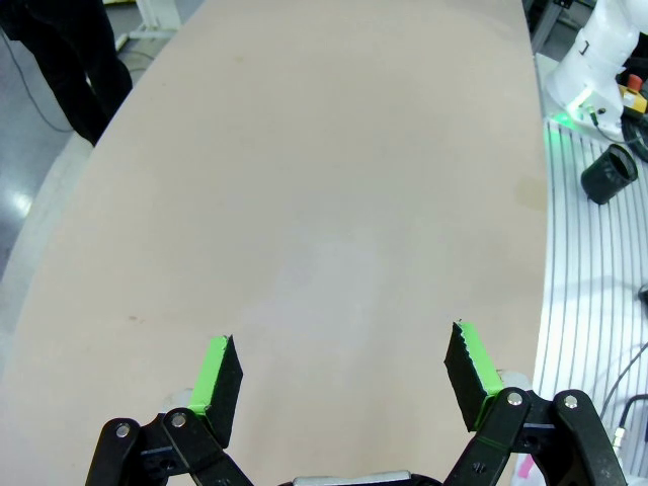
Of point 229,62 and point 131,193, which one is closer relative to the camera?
point 131,193

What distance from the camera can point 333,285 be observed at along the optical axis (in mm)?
373

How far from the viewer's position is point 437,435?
1.043 ft

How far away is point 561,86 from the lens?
670 millimetres

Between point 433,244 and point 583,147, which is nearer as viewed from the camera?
point 433,244

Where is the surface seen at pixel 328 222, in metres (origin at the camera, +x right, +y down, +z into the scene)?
(0.005, -0.028, 0.398)

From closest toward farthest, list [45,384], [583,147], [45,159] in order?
[45,384] < [583,147] < [45,159]

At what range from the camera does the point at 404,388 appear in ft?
1.102

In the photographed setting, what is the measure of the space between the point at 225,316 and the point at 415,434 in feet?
0.734

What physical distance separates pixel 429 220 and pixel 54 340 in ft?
1.516

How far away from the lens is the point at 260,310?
362mm

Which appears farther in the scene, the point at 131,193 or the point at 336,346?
the point at 131,193

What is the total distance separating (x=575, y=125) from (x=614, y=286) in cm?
37.9

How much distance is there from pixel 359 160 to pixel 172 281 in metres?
0.255

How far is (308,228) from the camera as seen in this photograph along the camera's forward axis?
39.5cm

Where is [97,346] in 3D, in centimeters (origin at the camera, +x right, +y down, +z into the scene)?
(-24.9, 10.8, 34.1)

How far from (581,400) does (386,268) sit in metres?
0.301

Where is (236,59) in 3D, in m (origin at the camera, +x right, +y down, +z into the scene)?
(-0.131, -0.284, 0.491)

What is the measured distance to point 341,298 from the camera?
14.48 inches

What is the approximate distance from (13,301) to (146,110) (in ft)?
4.776

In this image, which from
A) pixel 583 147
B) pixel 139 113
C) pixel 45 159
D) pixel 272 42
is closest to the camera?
pixel 139 113

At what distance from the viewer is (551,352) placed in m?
0.487

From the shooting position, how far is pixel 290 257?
0.383 m
